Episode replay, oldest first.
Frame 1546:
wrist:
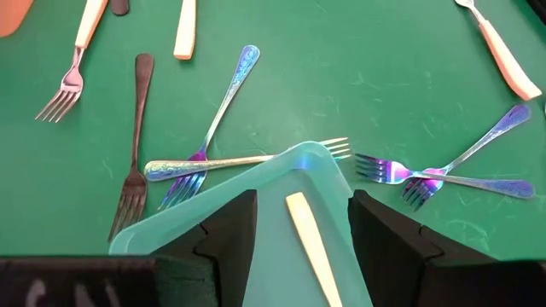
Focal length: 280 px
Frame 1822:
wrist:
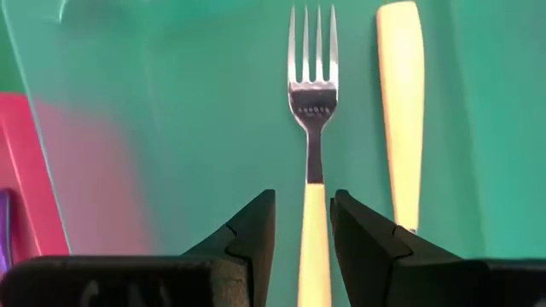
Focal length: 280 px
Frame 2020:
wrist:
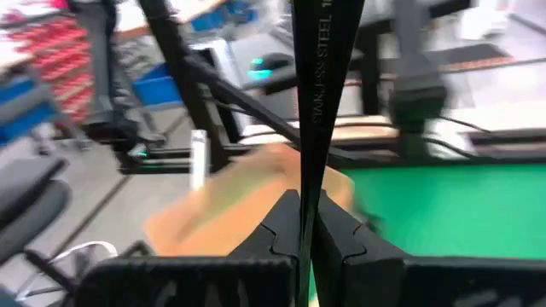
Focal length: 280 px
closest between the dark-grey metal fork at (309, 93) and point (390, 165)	the dark-grey metal fork at (309, 93)
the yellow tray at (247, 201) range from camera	50.0cm
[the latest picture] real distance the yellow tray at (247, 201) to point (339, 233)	43.9cm
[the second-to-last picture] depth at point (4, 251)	18.4cm
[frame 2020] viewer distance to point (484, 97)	209.9cm
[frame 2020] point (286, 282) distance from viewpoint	3.5cm
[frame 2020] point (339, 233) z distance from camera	7.1cm
